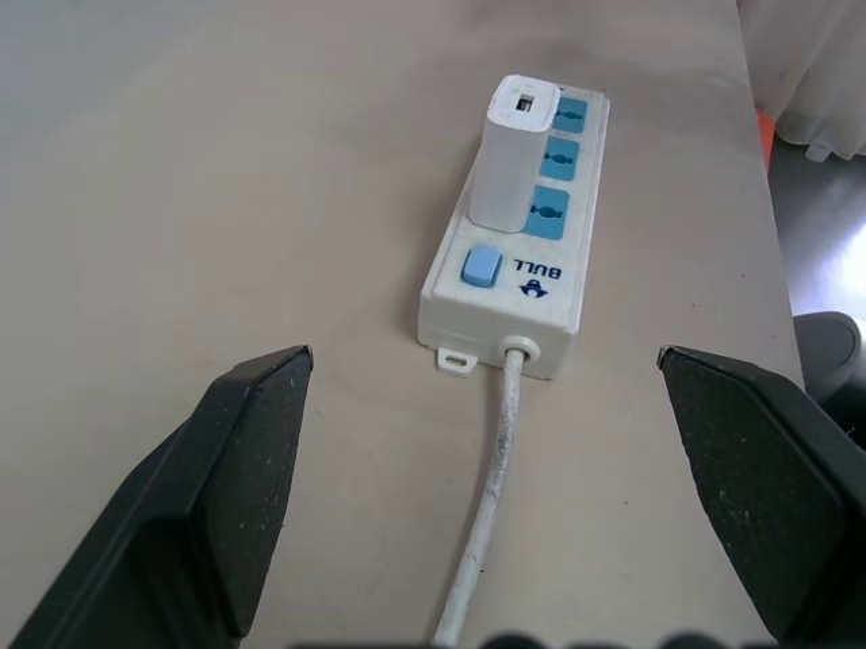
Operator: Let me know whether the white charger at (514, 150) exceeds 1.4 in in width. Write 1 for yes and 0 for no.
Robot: 0
